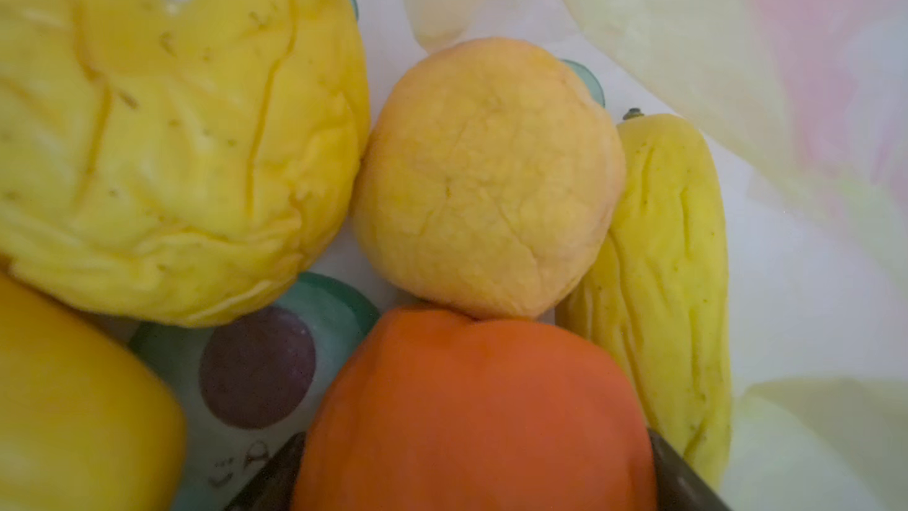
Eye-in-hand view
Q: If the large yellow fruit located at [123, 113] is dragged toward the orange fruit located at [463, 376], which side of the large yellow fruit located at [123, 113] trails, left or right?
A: left
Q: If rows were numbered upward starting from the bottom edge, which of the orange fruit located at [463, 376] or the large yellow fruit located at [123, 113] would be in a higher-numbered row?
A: the large yellow fruit
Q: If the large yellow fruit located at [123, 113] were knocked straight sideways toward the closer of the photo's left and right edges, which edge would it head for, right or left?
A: left
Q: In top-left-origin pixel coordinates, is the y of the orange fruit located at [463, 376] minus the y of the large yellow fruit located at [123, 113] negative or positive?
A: positive
